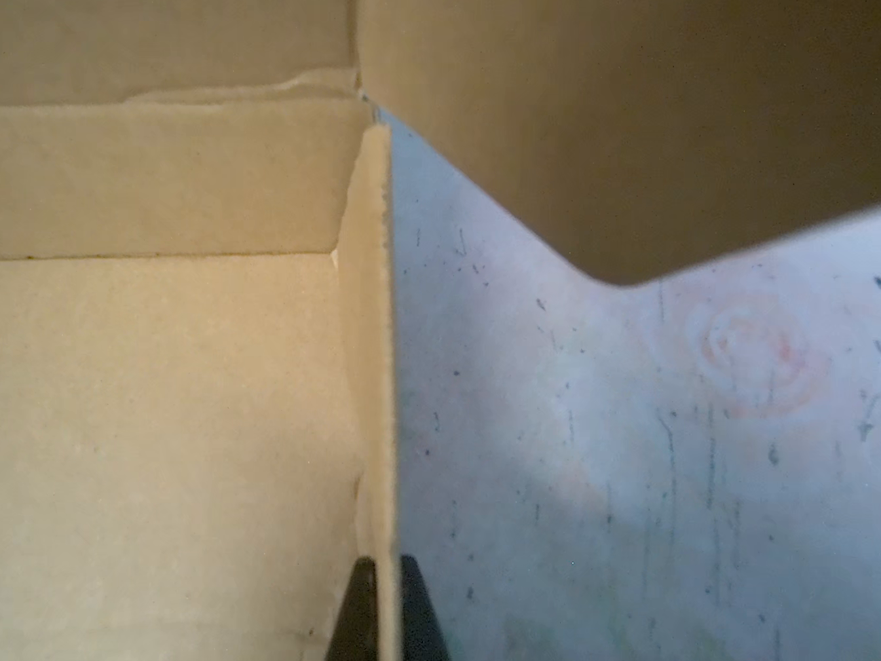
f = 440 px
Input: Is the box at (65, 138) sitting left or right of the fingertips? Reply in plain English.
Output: The answer is left.
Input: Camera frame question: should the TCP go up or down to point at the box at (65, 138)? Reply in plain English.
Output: Up from the camera's view.
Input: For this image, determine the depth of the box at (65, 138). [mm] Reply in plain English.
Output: The box at (65, 138) sits about 86 millimetres away.
